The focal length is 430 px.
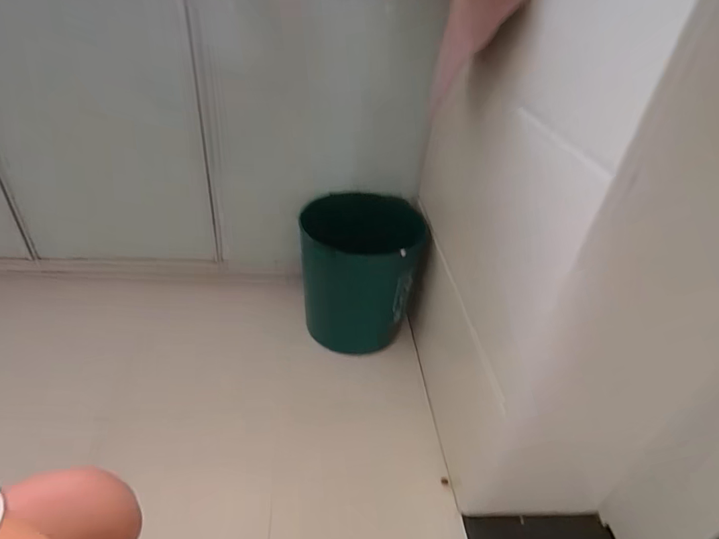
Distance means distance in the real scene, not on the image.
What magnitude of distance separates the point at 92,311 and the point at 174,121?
0.51 m

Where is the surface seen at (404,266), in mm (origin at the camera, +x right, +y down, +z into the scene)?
(85, -6, 814)

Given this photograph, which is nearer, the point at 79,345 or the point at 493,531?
the point at 493,531

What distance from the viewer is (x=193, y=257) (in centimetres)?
103.3

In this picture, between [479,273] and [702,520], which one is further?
[479,273]

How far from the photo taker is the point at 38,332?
102.0cm

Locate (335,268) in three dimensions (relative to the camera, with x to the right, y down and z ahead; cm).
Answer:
(-4.5, -0.2, 80.7)

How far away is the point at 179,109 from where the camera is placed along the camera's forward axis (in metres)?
0.86

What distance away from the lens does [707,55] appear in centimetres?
29.4

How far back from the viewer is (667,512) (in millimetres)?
582

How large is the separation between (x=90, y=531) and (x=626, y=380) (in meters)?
0.67

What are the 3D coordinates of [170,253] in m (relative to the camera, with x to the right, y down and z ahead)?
(-0.452, -0.039, 1.031)

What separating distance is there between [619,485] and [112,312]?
107.3 cm

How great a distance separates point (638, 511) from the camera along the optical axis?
60.8 cm

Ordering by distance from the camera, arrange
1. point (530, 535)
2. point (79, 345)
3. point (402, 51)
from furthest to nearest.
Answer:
point (402, 51), point (79, 345), point (530, 535)

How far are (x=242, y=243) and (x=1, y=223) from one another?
0.51 metres

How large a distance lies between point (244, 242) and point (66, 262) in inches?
16.17

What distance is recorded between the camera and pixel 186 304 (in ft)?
3.38

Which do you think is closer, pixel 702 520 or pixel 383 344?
pixel 702 520

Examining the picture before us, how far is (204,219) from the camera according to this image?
1.00 metres

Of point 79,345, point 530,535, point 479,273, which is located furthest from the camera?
point 79,345

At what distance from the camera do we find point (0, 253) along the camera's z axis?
3.191 ft

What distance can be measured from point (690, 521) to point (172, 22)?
103.0 cm
